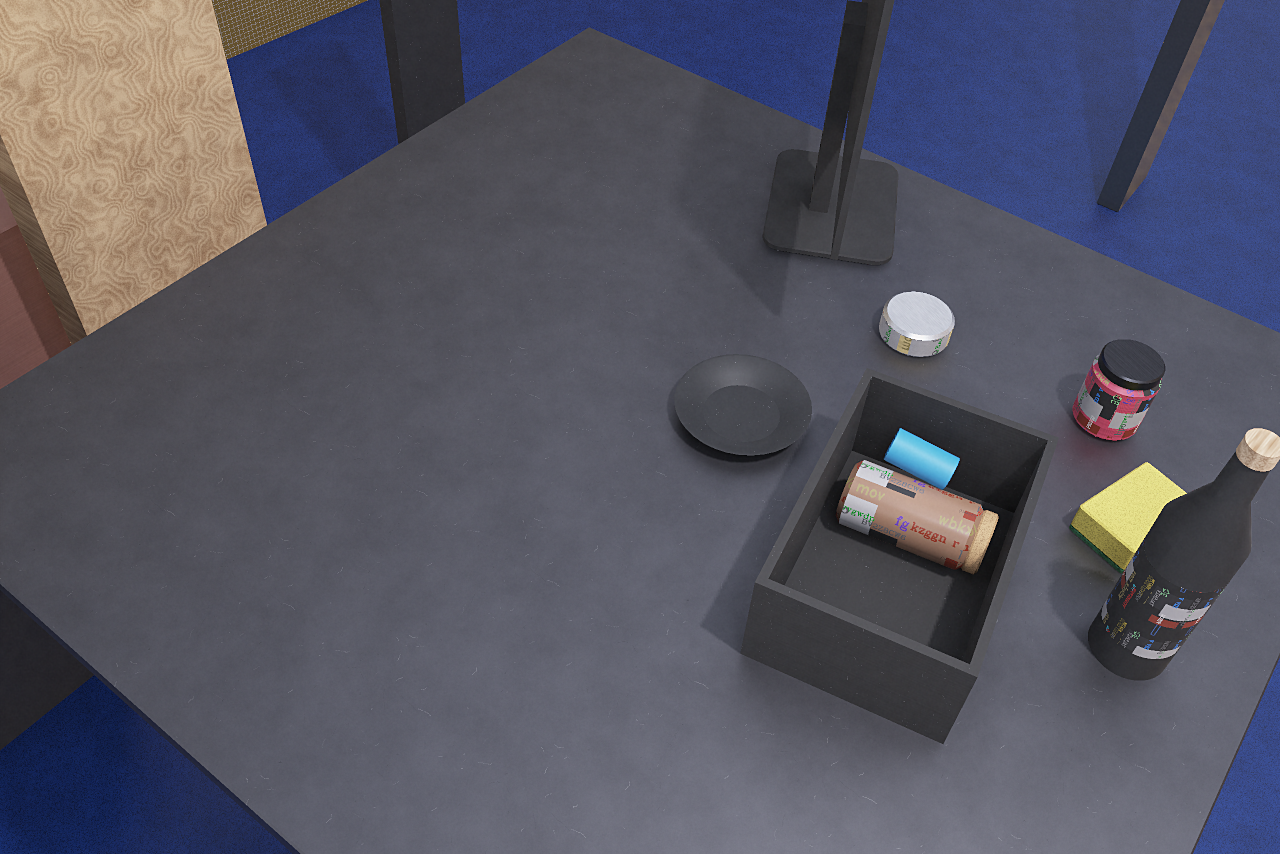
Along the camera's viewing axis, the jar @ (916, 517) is 1.14 m out.
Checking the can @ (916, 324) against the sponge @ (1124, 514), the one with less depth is the sponge.
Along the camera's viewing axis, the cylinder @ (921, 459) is 1.15 m out.
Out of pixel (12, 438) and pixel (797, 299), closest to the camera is pixel (12, 438).
